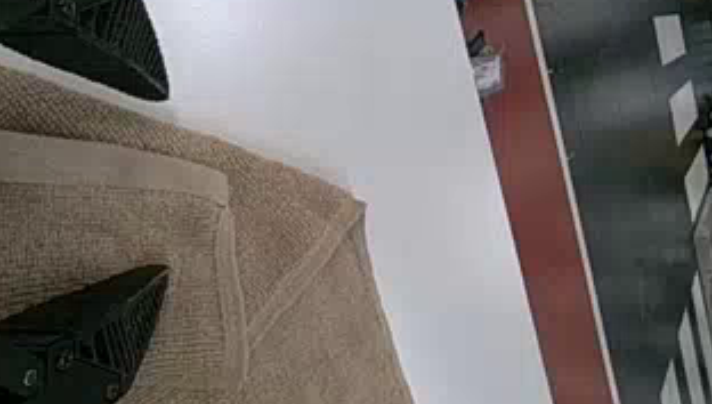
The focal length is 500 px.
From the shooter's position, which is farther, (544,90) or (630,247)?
(630,247)

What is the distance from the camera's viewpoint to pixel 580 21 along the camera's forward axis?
3408 mm

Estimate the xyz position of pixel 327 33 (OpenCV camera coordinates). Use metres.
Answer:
(-0.017, -0.100, 0.288)

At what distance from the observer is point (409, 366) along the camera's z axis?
0.317 metres

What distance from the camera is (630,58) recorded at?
14.338 ft

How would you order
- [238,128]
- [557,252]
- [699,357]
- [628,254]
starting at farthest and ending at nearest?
1. [699,357]
2. [628,254]
3. [557,252]
4. [238,128]

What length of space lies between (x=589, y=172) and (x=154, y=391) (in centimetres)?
337.4

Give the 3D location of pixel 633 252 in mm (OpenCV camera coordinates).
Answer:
(2043, 369, 3681)

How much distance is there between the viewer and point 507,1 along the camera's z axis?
250.9 centimetres

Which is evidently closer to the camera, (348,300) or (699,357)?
(348,300)

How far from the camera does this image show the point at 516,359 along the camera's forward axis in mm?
426

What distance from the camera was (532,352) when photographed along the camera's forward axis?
0.449m

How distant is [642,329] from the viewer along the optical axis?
3637 millimetres

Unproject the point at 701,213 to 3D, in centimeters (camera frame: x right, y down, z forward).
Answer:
(417.8, 13.6, 601.5)

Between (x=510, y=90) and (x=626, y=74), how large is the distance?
2390 millimetres

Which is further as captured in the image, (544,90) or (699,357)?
(699,357)

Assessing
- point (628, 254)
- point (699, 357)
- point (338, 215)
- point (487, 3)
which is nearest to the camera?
point (338, 215)

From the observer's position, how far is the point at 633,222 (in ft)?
12.387

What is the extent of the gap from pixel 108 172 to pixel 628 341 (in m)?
3.841

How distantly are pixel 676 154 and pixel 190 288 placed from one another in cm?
629.9

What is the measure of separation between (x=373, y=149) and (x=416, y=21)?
11.7 centimetres

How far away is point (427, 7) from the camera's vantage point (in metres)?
0.374

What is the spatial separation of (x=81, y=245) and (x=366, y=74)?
0.198 metres
